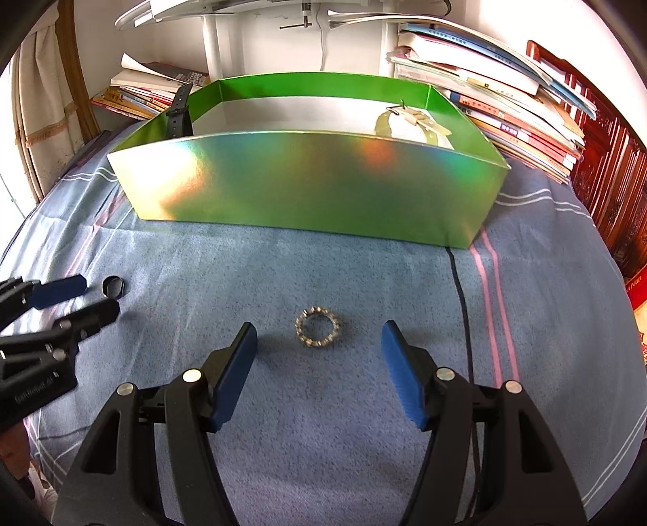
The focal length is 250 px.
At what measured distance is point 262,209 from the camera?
157mm

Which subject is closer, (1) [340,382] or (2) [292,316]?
(1) [340,382]

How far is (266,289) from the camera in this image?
0.14 meters

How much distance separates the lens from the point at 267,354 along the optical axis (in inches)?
4.69

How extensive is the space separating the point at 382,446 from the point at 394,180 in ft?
0.44

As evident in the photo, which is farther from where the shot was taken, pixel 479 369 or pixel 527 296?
pixel 527 296

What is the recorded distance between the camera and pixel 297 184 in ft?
0.45

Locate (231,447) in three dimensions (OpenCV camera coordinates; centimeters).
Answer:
(-4.2, 8.7, 8.8)

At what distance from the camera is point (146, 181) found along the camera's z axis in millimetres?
142

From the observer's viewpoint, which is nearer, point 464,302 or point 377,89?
point 464,302

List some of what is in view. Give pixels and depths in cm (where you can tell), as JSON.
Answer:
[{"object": "blue cloth", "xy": [364, 445], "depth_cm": 9.0}, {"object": "green box", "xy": [307, 181], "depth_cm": 13.5}, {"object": "sparkly ring", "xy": [318, 327]}]

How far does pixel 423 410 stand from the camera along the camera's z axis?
6.2 cm

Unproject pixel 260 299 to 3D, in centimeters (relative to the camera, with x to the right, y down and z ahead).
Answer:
(-3.4, 2.1, 13.9)

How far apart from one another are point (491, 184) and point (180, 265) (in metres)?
0.20

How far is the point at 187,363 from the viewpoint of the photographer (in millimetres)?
113

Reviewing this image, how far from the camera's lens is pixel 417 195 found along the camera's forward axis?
5.13 inches

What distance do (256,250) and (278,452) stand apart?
0.12m

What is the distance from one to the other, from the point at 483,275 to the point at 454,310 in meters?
0.04
